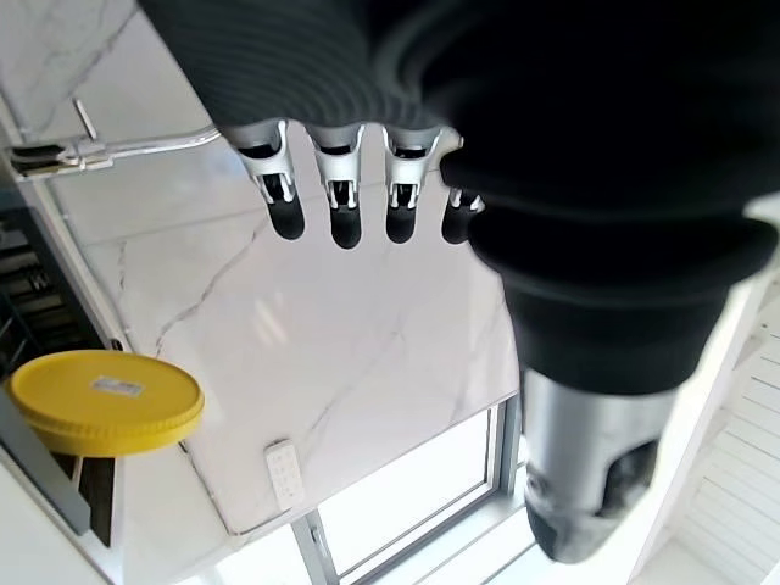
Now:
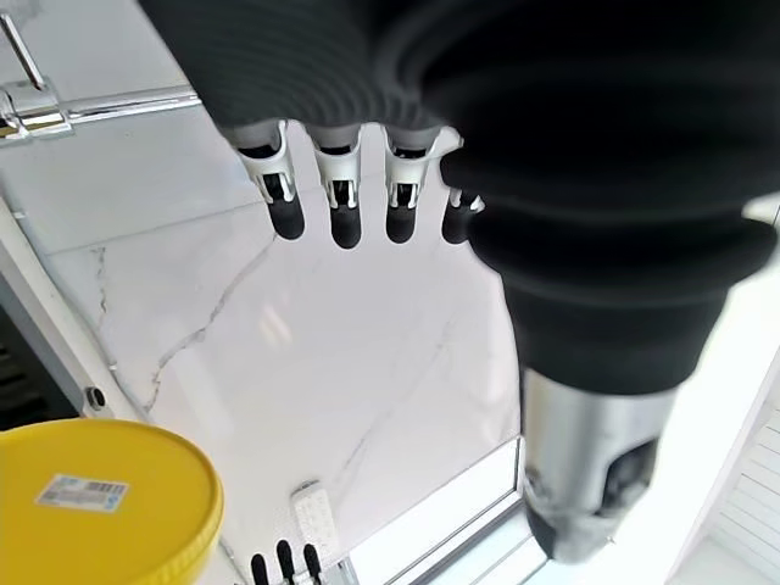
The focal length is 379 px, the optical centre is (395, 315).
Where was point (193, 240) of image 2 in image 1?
[191, 238]
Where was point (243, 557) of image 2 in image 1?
[221, 497]
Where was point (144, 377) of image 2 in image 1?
[149, 340]
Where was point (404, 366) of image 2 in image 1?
[363, 348]
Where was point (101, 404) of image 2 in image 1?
[121, 350]
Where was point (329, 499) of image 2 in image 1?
[297, 454]
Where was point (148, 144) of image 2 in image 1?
[161, 168]
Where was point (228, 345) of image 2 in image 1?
[216, 320]
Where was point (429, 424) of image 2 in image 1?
[387, 401]
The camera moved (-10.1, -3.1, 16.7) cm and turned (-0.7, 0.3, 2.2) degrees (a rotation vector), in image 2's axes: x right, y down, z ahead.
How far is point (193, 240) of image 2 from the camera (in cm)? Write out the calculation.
Same point in image 1: (191, 238)
Lens distortion: small
With the camera's turn undone = (191, 238) rotated by (0.7, -0.3, -2.2) degrees = (185, 241)
Parallax in x = 185 - 193 = -8 px, too small to triangulate
Depth ~ 50.0 cm
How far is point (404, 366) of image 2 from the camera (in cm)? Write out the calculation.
Same point in image 1: (363, 348)
Lens distortion: small
With the camera's turn undone = (363, 348) rotated by (0.7, -0.3, -2.2) degrees = (362, 345)
Parallax in x = 362 - 404 = -42 px
Pixels from centre = 362 - 395 = -33 px
Depth = (focal length * move right - pixels from centre * move ahead) / parallax = (379 * (-10.1) - (-33) * 16.7) / (-42) = (-3827.9 - (-551.1)) / (-42) = -3276.8 / (-42) = 78.0 cm
